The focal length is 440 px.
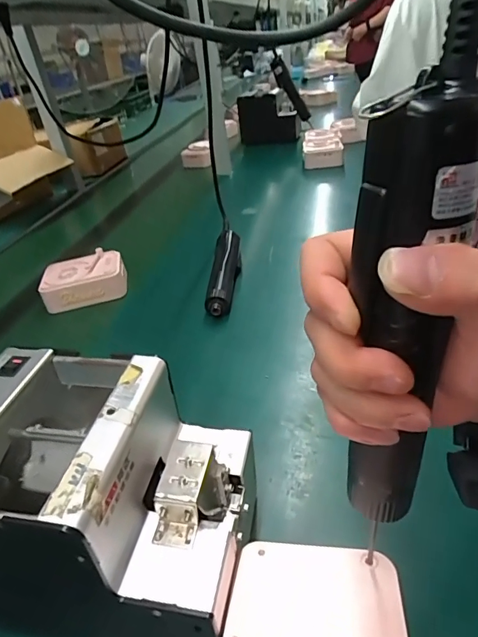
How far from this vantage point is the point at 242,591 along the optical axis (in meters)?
0.260

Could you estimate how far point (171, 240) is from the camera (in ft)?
4.380

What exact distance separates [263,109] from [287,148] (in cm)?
14.0

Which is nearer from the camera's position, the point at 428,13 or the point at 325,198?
the point at 428,13

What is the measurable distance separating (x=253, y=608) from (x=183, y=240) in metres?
1.173

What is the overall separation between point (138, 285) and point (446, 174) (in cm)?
125.0

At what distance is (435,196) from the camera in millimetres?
137

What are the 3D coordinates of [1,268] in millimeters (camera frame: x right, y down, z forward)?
(-643, -135, 1181)

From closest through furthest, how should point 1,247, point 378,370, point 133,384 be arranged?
point 378,370 → point 133,384 → point 1,247

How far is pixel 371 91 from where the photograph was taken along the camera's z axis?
38.27 inches

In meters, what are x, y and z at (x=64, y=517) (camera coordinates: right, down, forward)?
(-0.081, 0.093, 0.202)

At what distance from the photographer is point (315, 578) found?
0.866 ft

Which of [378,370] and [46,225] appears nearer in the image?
[378,370]

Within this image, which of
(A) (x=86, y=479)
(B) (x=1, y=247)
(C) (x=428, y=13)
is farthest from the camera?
(B) (x=1, y=247)

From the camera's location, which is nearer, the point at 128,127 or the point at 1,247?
the point at 1,247

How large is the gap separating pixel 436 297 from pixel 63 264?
673 millimetres

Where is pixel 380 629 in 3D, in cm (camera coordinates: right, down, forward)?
(7.6, 16.7, 23.4)

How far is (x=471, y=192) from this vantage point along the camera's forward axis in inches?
5.47

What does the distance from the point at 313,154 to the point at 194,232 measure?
434 millimetres

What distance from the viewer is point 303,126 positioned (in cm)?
142.7

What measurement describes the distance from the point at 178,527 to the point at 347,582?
0.106m

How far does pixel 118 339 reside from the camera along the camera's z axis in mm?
1312

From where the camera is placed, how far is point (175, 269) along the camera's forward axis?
133.7 centimetres
